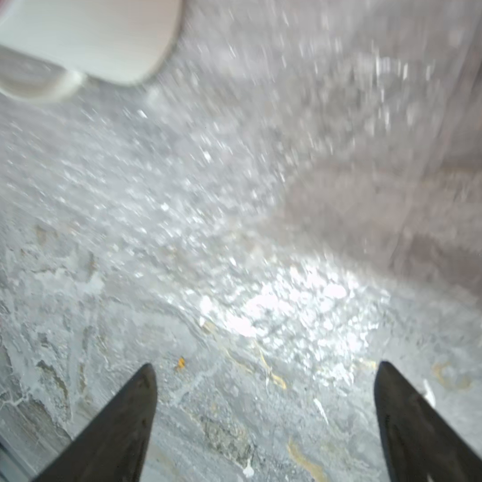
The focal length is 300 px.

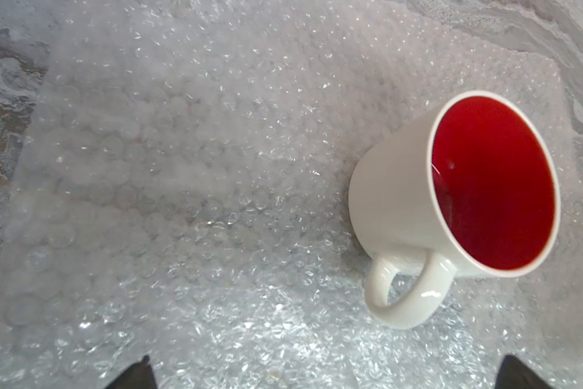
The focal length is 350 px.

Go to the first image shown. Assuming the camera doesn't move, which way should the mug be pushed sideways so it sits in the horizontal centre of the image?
right

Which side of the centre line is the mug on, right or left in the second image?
right

